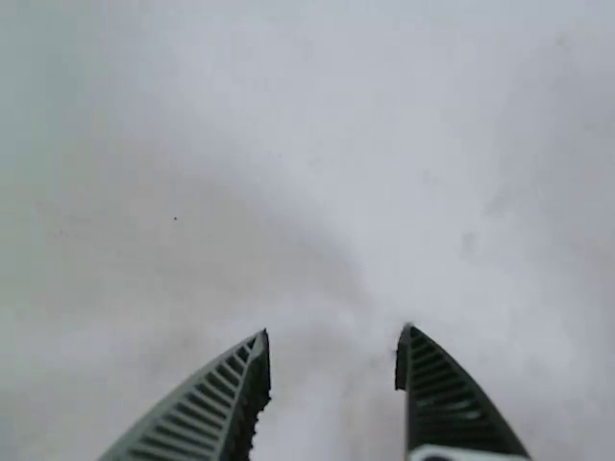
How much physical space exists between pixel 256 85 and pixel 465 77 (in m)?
0.069

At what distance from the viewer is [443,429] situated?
8.3 cm

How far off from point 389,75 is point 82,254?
115 mm

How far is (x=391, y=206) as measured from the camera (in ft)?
0.475

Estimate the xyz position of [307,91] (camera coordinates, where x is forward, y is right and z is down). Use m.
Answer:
(0.141, 0.000, -0.046)

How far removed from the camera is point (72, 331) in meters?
0.141

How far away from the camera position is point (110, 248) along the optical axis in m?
0.140

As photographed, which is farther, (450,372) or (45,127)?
(45,127)

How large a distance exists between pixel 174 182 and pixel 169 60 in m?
0.039

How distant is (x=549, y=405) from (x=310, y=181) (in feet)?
0.373

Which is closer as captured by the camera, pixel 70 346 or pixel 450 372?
pixel 450 372

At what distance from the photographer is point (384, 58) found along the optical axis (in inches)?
5.61

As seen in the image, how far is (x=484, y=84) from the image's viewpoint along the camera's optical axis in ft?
0.474

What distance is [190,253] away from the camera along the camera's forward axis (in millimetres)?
142

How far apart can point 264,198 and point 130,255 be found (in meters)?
0.047

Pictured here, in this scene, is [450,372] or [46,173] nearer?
[450,372]

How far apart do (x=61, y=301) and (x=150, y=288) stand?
0.029 m

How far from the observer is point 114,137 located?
139mm

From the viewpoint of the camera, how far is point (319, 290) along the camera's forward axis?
145 mm

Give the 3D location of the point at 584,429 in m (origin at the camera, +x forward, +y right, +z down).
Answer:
(0.153, 0.098, 0.070)

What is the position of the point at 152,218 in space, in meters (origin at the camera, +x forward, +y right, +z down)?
(0.141, -0.050, -0.005)
